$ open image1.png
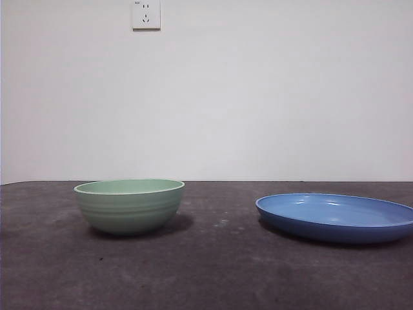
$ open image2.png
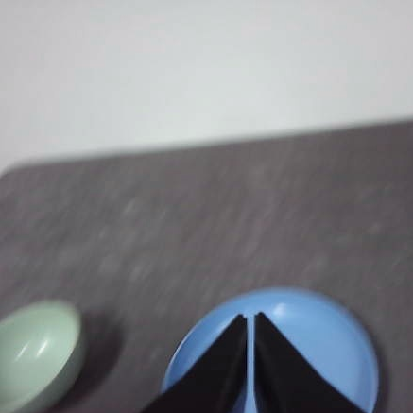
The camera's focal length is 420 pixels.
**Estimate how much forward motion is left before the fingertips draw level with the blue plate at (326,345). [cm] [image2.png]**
25.1

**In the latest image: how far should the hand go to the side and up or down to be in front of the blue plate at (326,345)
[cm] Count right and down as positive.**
[7.8, 19.5]

